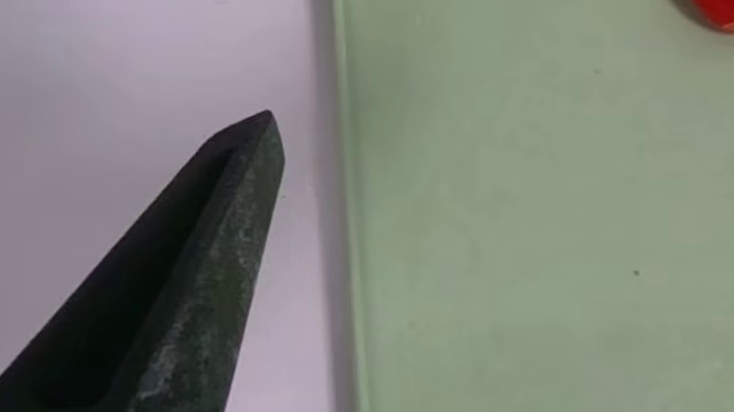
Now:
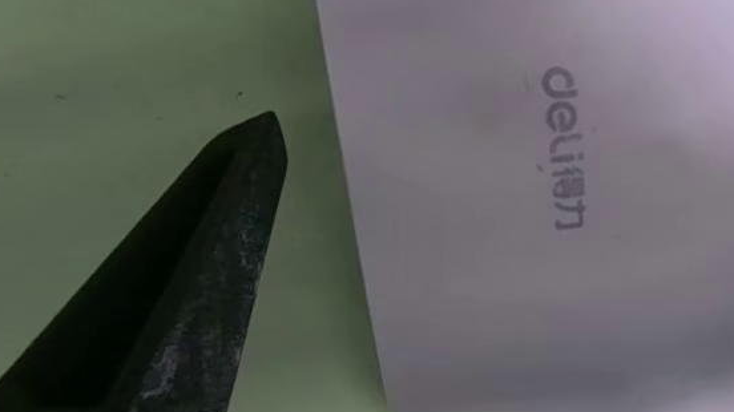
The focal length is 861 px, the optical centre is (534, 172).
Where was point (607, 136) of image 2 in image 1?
out of view
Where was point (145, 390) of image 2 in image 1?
on the gripper
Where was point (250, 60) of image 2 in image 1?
out of view
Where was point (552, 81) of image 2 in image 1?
out of view
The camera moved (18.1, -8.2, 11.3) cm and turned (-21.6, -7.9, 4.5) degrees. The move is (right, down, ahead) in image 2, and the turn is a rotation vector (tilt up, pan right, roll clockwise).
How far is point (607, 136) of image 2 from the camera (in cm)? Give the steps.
Match in image 1: out of view, so can't triangulate
Estimated depth: about 11.7 cm
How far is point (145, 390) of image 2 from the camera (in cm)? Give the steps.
Match in image 1: it moves with the camera, so can't triangulate
Estimated depth: about 7.6 cm
